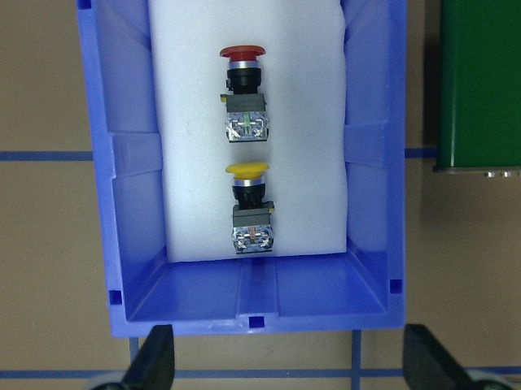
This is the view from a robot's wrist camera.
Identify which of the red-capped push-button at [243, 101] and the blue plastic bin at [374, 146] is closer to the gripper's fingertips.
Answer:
The blue plastic bin.
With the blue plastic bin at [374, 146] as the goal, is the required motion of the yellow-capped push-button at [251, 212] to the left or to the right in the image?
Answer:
Right.
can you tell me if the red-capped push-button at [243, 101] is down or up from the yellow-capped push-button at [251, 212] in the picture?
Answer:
Up.
